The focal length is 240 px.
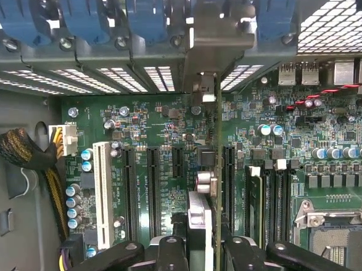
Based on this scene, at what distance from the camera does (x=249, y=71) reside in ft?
0.38

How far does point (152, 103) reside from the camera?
20.0 centimetres

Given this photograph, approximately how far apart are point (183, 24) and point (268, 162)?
13.1 centimetres

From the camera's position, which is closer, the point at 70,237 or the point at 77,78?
the point at 77,78

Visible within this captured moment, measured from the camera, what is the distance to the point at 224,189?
19.9 centimetres

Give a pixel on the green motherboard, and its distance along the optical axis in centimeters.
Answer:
[155, 121], 20.0 centimeters

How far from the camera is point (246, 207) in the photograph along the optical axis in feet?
0.66

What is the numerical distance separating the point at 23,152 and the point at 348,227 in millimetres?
250

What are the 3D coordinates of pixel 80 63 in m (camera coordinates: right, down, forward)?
(-0.039, -0.028, 0.095)

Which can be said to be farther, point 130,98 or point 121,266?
point 130,98

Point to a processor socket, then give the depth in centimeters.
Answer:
(337,235), 20.1 centimeters

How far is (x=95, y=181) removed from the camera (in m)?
0.19

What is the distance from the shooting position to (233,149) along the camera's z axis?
195 millimetres

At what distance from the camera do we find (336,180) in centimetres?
19.5

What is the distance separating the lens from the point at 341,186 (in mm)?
198

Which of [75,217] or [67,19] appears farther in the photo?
[75,217]

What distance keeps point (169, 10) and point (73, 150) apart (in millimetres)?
147

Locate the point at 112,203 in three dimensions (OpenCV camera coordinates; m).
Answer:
(-0.057, 0.057, 0.202)

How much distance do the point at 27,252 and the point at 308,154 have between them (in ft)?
0.73
